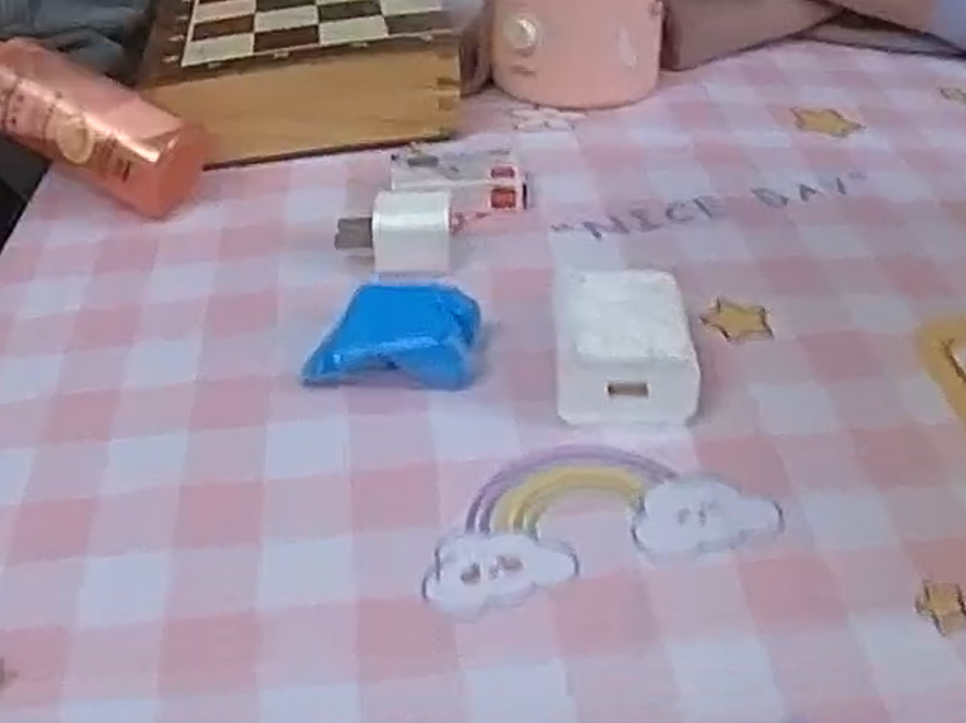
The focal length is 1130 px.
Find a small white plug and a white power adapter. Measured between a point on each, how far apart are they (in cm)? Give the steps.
Small white plug: at (406, 231), depth ≈ 39.5 cm
White power adapter: at (623, 345), depth ≈ 34.4 cm
Difference across the image ≈ 9.3 cm
Depth difference = 39.5 - 34.4 = 5.1 cm
Total distance = √(difference across the image² + depth difference²) = √(9.3² + 5.1²) = 10.6 cm
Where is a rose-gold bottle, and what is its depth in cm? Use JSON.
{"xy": [80, 125], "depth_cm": 40.6}
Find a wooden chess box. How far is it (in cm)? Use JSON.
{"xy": [305, 35], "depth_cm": 47.1}
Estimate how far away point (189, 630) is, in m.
0.28
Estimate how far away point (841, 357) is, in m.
0.39
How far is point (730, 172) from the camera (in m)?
0.49
